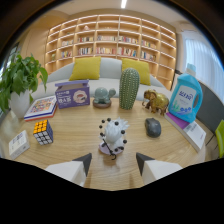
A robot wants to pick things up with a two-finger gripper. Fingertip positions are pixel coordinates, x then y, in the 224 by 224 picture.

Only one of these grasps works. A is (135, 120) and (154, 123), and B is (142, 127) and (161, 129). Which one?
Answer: B

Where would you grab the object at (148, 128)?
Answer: [[143, 128], [161, 130]]

